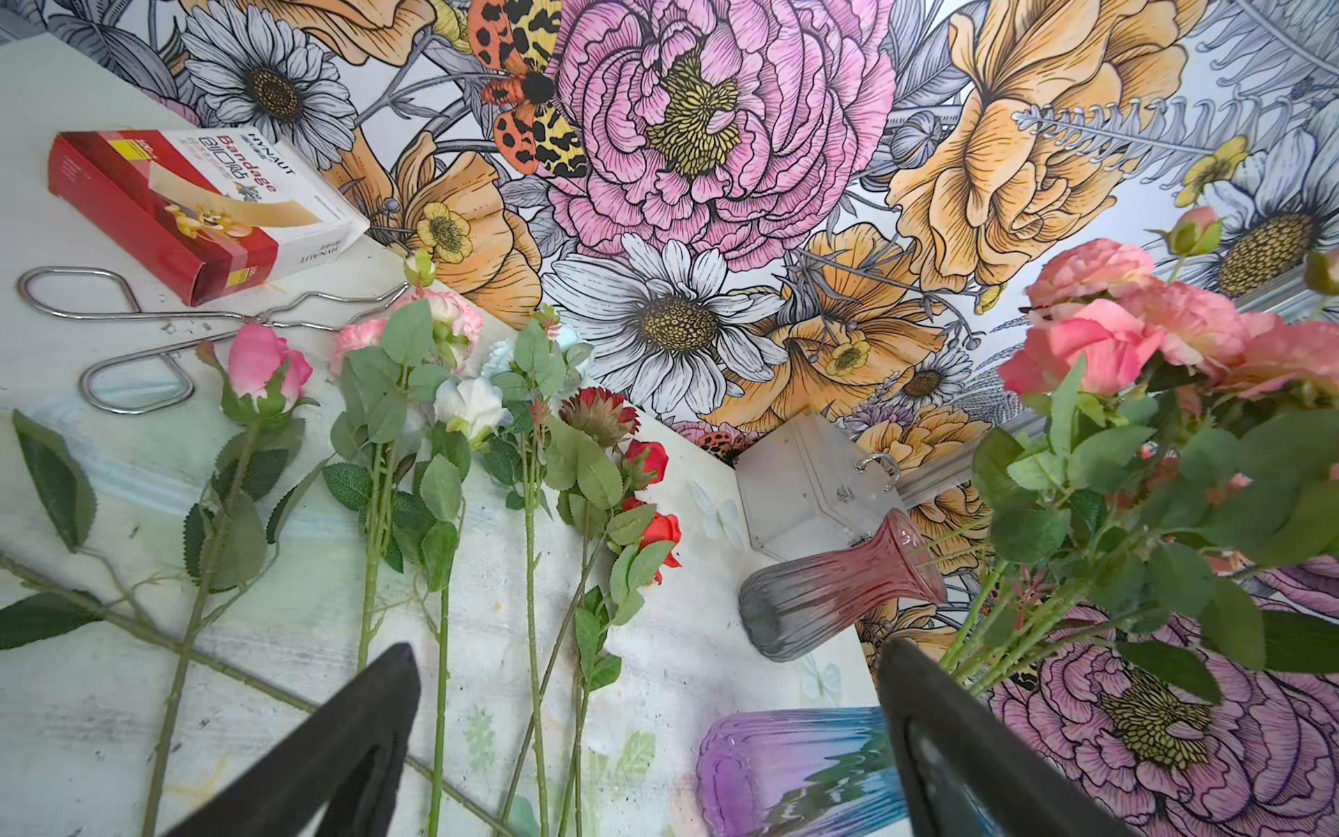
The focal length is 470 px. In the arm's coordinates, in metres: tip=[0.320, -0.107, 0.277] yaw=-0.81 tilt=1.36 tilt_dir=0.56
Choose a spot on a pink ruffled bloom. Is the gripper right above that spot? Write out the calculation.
Pink ruffled bloom: pixel (449, 319)
Spot straight below the gripper: (278, 827)
Error right in the image ~ -0.044 m, after correcting for the viewing angle (in raw pixels, the point is right of the landing spot)
Error up in the image ~ 0.311 m
Image right, in the arm's axes = (cos(yaw), sin(yaw)) = (cos(-0.81), sin(-0.81)) = (0.689, -0.724)
Image up, in the arm's axes = (-sin(yaw), cos(yaw)) = (0.724, 0.689)
Move = error right * image right + error up * image up = -0.044 * (0.689, -0.724) + 0.311 * (0.724, 0.689) = (0.195, 0.246) m
New position = tip + move = (0.320, -0.107) + (0.195, 0.246) = (0.515, 0.139) m
Length of the move = sqrt(0.195**2 + 0.246**2) = 0.314 m
Lined up (within 0.02 m)? 0.314 >= 0.02, so no
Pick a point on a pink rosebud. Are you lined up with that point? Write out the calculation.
Pink rosebud: pixel (263, 363)
Spot straight below the gripper: (278, 827)
Error right in the image ~ -0.126 m
Error up in the image ~ 0.204 m
Image right, in the arm's axes = (cos(yaw), sin(yaw)) = (cos(-0.81), sin(-0.81)) = (0.689, -0.724)
Image up, in the arm's axes = (-sin(yaw), cos(yaw)) = (0.724, 0.689)
Move = error right * image right + error up * image up = -0.126 * (0.689, -0.724) + 0.204 * (0.724, 0.689) = (0.061, 0.232) m
New position = tip + move = (0.320, -0.107) + (0.061, 0.232) = (0.381, 0.125) m
Length of the move = sqrt(0.061**2 + 0.232**2) = 0.240 m
Lined up (within 0.02 m)? 0.240 >= 0.02, so no
